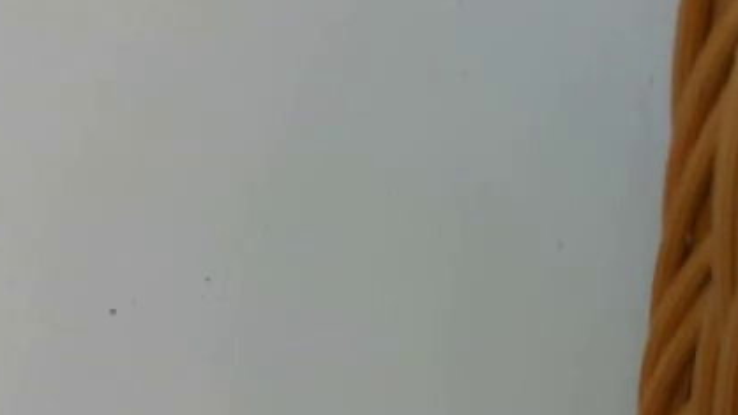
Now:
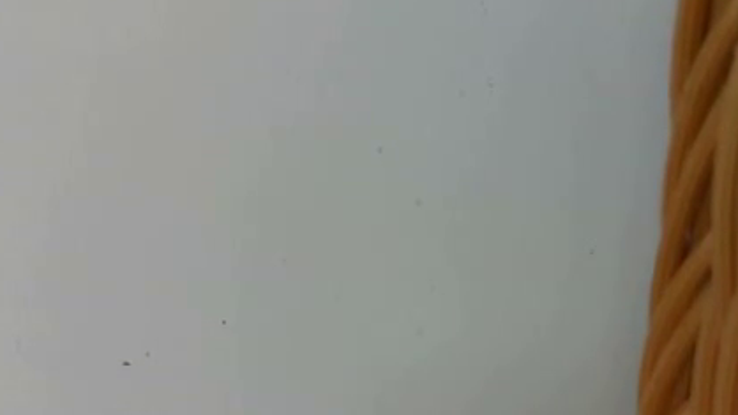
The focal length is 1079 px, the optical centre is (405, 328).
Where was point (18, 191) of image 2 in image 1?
[55, 109]
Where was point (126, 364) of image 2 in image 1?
[145, 288]
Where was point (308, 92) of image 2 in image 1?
[329, 43]
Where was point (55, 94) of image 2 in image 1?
[95, 20]
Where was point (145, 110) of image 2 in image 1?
[177, 44]
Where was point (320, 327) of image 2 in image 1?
[332, 272]
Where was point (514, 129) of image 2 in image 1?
[522, 99]
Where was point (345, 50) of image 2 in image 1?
[365, 7]
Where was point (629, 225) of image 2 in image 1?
[631, 203]
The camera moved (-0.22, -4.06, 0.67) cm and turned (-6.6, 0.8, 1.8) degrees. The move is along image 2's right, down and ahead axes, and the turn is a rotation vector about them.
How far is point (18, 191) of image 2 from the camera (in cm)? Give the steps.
Match in image 1: (55, 109)
Lens distortion: small
Without the rotation = (55, 109) rotated by (6.6, -0.8, -1.8) degrees = (18, -14)
Shift in y = -14 − 191 = -205 px
Pixels from centre = -14 − 328 = -342 px
Depth = (focal length × move down − pixels from centre × move ahead) / shift = (1079 × (-4.06) − (-342) × 0.67) / (-205) = (-4380.74 − (-229.14)) / (-205) = -4151.6 / (-205) = 20.3 cm
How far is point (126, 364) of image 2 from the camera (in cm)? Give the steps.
Match in image 1: (145, 288)
Lens distortion: small
Without the rotation = (145, 288) rotated by (6.6, -0.8, -1.8) degrees = (123, 171)
Shift in y = 171 − 364 = -193 px
Pixels from centre = 171 − 328 = -157 px
Depth = (focal length × move down − pixels from centre × move ahead) / shift = (1079 × (-4.06) − (-157) × 0.67) / (-193) = (-4380.74 − (-105.19)) / (-193) = -4275.55 / (-193) = 22.2 cm
